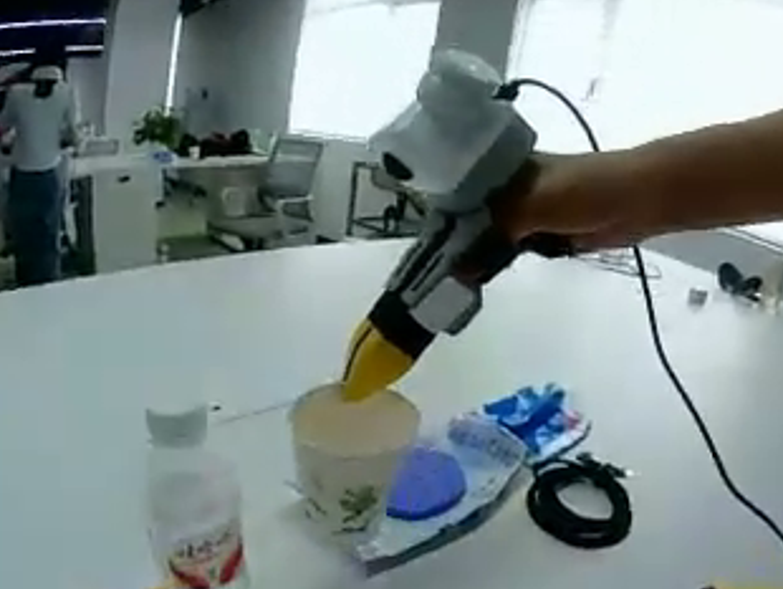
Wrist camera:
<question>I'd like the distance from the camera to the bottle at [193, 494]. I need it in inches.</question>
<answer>9.5 in</answer>
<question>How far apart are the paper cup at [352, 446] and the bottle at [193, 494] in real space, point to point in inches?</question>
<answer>3.5 in</answer>
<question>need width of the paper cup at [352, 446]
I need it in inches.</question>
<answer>2.4 in</answer>
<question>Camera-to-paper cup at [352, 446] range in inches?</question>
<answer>10.8 in</answer>
